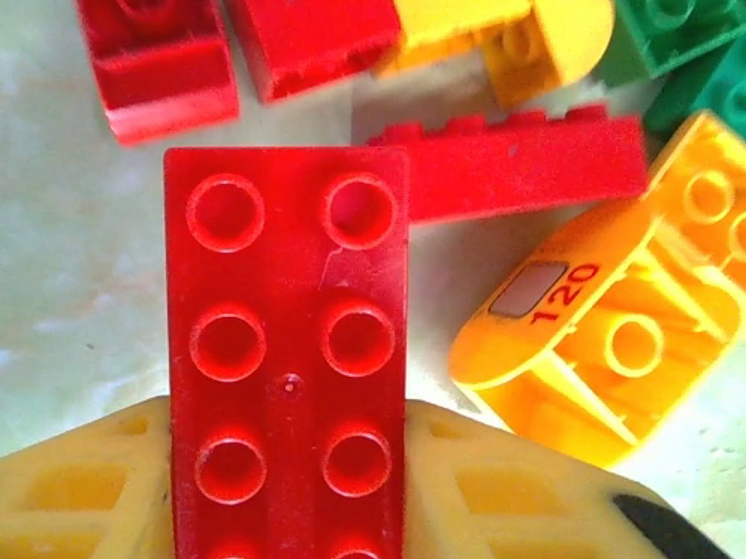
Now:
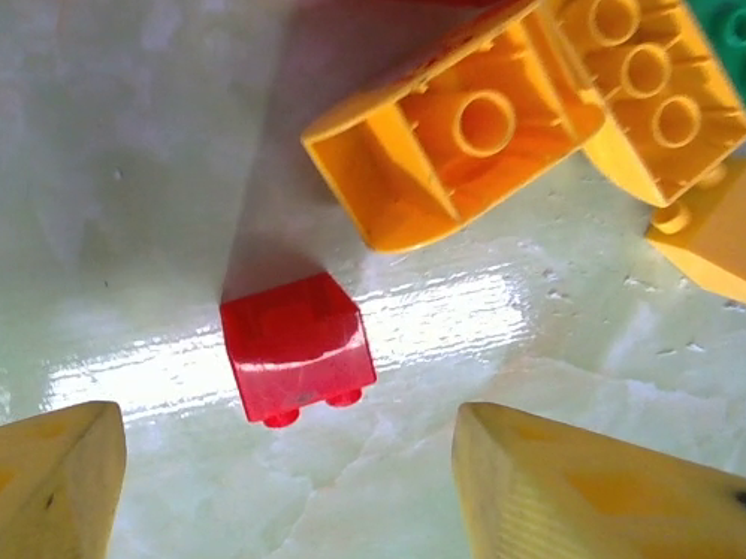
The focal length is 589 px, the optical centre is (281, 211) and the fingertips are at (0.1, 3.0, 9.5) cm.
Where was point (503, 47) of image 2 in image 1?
[631, 270]
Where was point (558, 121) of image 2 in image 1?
[702, 327]
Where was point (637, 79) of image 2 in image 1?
out of view
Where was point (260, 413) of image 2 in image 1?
out of view
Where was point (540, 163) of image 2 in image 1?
[696, 369]
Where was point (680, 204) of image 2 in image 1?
out of view
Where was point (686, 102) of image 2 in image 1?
out of view
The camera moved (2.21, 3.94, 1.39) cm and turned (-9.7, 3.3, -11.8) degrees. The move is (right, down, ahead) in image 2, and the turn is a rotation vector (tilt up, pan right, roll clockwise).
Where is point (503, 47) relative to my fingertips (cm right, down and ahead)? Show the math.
Same point in image 1: (631, 270)
Lens distortion: small
Without the rotation = (631, 270) rotated by (9.7, -3.3, 11.8) degrees = (574, 234)
Disparity in y = 234 − 47 = 187 px
Pixels from centre = 234 − 211 = 23 px
Depth = (focal length × move down − pixels from centre × move ahead) / disparity = (589 × 3.94 − 23 × 1.39) / 187 = (2320.66 − 31.97) / 187 = 2288.69 / 187 = 12.2 cm
Right of the camera = (x − centre x) × depth / focal length = (503 − 281) × 12.2 / 589 = 4.6 cm
Down from the camera = (y − centre y) × depth / focal length = (47 − 211) × 12.2 / 589 = -3.4 cm
From the fingertips = (right, down, depth) − fingertips = (4.6, -3.4, 12.2) − (0.1, 3.0, 9.5) = (4.5, -6.4, 2.7) cm
Would the fingertips close on that exact spot? no
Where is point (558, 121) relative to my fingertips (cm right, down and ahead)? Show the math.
Same point in image 1: (702, 327)
Lens distortion: small
Without the rotation = (702, 327) rotated by (9.7, -3.3, 11.8) degrees = (622, 299)
Disparity in y = 299 − 121 = 178 px
Pixels from centre = 299 − 211 = 88 px
Depth = (focal length × move down − pixels from centre × move ahead) / disparity = (589 × 3.94 − 88 × 1.39) / 178 = (2320.66 − 122.32) / 178 = 2198.34 / 178 = 12.4 cm
Right of the camera = (x − centre x) × depth / focal length = (558 − 281) × 12.4 / 589 = 5.8 cm
Down from the camera = (y − centre y) × depth / focal length = (121 − 211) × 12.4 / 589 = -1.9 cm
From the fingertips = (right, down, depth) − fingertips = (5.8, -1.9, 12.4) − (0.1, 3.0, 9.5) = (5.7, -4.9, 2.9) cm
Would the fingertips close on that exact spot? no
